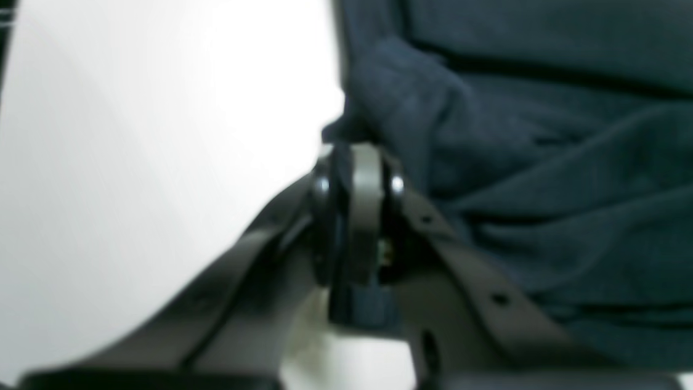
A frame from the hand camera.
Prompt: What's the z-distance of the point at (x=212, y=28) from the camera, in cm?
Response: 17.0 cm

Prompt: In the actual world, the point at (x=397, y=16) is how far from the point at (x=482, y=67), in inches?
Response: 1.8 in

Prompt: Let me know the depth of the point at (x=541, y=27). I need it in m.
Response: 0.152 m

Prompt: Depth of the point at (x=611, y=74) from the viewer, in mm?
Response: 149 mm

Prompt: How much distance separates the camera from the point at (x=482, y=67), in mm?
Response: 156 mm

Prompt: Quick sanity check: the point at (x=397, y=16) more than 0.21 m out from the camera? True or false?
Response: false

